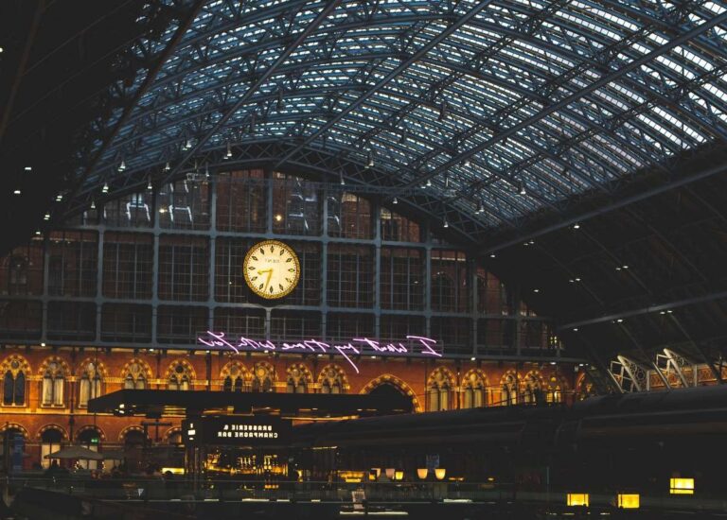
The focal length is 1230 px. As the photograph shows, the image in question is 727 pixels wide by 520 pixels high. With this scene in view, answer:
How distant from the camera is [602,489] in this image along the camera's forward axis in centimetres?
3134

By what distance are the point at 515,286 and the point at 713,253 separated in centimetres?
1703

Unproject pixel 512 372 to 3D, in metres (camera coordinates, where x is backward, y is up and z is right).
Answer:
(-78.56, -7.14, 9.49)

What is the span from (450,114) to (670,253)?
14.2m

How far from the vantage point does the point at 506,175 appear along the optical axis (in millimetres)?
66938

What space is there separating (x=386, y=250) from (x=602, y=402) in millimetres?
42126

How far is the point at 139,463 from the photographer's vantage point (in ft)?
221

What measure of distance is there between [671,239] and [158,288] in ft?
95.6

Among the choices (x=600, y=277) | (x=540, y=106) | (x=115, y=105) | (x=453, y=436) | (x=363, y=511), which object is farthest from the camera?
(x=600, y=277)

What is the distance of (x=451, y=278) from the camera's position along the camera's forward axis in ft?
253

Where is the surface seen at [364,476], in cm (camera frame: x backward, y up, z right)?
(-5212, -918, 6)

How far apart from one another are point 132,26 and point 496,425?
19.2 metres

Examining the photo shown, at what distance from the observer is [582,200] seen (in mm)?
66250

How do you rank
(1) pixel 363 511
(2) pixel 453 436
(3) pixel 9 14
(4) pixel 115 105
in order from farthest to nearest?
(2) pixel 453 436
(4) pixel 115 105
(1) pixel 363 511
(3) pixel 9 14

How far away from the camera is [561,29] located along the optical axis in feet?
167

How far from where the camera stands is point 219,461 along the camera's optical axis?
56.2m

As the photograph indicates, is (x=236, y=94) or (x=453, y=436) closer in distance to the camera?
(x=453, y=436)

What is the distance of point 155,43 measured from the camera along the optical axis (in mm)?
37812

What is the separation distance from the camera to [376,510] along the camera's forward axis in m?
34.0

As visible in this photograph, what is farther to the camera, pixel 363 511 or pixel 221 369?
pixel 221 369

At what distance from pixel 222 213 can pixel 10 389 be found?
15.9 meters

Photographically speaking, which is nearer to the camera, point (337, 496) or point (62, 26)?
point (62, 26)

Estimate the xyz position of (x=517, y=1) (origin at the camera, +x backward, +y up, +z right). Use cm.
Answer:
(-5066, 1063, 631)
